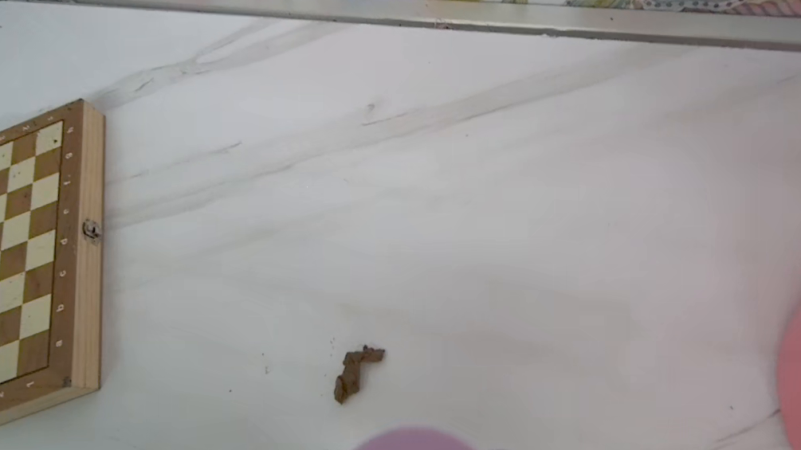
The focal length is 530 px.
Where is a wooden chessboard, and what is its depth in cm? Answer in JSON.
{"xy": [20, 334], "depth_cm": 39.8}
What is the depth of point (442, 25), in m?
0.458
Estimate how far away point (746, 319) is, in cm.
31.3
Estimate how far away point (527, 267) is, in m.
0.356
